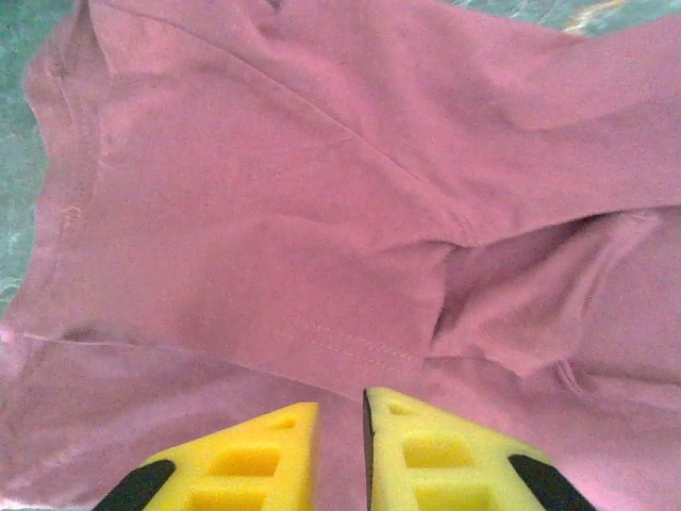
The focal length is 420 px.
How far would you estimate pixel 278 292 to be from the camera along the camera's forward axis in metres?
0.181

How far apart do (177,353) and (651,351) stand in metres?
0.196

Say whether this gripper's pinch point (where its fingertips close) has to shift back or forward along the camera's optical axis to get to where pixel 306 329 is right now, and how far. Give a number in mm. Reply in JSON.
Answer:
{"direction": "forward", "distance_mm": 85}

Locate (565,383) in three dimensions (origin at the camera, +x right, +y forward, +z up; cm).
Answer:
(9.2, 16.6, -5.1)

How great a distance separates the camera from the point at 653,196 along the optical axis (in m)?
0.168

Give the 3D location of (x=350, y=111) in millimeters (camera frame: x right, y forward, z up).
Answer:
(7, 185, 64)

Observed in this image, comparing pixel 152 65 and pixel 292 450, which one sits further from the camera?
pixel 152 65

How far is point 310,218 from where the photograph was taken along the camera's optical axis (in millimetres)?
183

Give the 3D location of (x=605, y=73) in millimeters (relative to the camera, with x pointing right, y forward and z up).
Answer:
(114, 175, 77)

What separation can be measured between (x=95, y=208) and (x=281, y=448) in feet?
0.558

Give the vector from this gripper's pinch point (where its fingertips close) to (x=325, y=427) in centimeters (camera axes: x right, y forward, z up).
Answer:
(-0.5, 8.2, -3.7)

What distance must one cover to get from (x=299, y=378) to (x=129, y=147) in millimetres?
132

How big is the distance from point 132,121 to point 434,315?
0.163 m

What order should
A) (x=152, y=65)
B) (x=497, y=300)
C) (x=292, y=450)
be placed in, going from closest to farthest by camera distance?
(x=292, y=450), (x=497, y=300), (x=152, y=65)

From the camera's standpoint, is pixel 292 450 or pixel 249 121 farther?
pixel 249 121

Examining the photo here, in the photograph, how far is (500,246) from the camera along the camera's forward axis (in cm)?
17.3

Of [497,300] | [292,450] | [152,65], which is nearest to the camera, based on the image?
[292,450]

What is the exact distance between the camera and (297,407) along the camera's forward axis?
0.084m

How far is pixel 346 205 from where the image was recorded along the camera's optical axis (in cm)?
18.1

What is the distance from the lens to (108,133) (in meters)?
0.195

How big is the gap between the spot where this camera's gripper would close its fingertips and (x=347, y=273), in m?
0.090

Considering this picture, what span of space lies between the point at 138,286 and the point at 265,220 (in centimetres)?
6.5

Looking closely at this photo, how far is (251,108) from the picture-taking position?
18.9 cm

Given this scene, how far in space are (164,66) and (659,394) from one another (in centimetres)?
25.3

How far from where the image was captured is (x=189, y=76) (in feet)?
0.635

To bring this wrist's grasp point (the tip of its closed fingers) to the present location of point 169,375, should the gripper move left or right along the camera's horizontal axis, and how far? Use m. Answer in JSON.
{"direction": "left", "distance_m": 0.074}
